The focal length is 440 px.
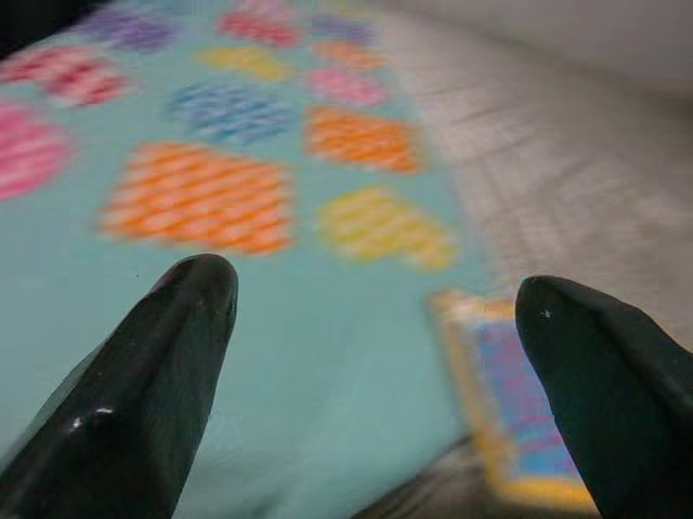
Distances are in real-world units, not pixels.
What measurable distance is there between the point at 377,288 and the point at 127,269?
16.6cm

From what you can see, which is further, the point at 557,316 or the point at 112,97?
the point at 112,97

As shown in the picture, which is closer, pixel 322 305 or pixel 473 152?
pixel 322 305

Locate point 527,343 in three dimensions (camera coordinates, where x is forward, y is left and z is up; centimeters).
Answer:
(10.0, -4.0, -1.9)

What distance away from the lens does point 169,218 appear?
0.318m

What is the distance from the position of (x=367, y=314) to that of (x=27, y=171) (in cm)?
26.0

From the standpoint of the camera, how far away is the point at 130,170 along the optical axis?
0.345 m

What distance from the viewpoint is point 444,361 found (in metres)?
0.286

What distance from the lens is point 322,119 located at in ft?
1.651

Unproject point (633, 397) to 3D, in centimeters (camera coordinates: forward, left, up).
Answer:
(6.4, -4.2, -2.1)

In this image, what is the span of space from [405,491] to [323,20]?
0.810 m

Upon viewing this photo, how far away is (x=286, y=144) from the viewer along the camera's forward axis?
1.448 feet

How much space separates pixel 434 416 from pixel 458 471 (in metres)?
0.031

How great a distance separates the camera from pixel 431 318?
0.312 m

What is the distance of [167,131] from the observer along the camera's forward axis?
397mm

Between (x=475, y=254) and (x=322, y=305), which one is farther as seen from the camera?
(x=475, y=254)

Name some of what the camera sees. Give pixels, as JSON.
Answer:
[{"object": "book", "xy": [510, 423]}]

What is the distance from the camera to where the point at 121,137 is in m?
0.371
